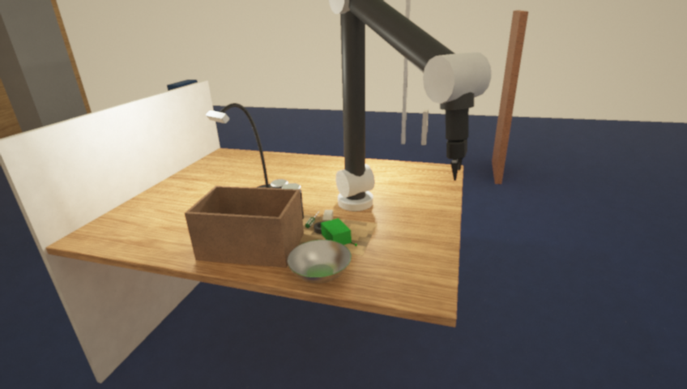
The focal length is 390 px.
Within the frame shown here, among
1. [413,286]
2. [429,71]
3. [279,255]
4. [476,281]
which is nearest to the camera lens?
[429,71]

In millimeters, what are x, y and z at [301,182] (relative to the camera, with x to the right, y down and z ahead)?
(-189, -53, 1750)

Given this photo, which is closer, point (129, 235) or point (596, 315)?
point (129, 235)

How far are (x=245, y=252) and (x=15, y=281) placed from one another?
6.416 feet

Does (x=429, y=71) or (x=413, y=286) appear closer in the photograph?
(x=429, y=71)

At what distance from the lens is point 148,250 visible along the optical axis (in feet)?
4.230

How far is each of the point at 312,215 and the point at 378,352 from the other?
70.8cm

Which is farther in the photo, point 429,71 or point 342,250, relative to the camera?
point 342,250

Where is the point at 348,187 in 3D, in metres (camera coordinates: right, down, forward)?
(0.020, -0.026, 1.436)

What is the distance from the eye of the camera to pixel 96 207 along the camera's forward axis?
1500mm

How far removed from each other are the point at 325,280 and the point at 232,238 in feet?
1.049

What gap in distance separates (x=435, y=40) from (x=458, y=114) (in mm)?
196

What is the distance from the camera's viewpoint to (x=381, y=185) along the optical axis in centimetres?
169.8

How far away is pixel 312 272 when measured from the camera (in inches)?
44.95

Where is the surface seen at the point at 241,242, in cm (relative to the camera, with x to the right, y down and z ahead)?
(-30.5, 14.5, 116.1)

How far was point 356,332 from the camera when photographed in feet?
5.921

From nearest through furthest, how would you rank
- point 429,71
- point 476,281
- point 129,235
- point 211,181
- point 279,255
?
point 429,71 < point 279,255 < point 129,235 < point 211,181 < point 476,281

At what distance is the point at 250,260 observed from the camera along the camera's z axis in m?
1.185

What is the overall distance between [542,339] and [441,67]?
1.432 m

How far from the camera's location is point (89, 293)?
150.8cm

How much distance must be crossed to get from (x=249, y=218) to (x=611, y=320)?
176.2 centimetres

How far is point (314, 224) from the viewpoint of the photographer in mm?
1364

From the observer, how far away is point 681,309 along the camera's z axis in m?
1.867
